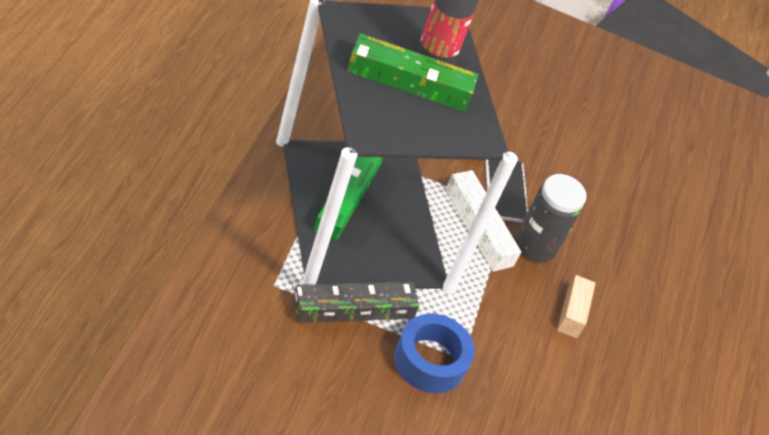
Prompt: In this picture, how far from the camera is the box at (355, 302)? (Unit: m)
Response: 1.81

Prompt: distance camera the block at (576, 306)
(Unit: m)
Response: 1.90

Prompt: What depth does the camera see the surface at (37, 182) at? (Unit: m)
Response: 2.80

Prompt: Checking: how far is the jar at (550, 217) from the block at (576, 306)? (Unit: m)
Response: 0.15

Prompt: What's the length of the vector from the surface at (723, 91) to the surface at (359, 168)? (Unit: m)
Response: 0.88

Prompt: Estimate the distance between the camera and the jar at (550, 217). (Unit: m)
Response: 1.91

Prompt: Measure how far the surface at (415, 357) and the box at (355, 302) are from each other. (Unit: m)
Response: 0.13

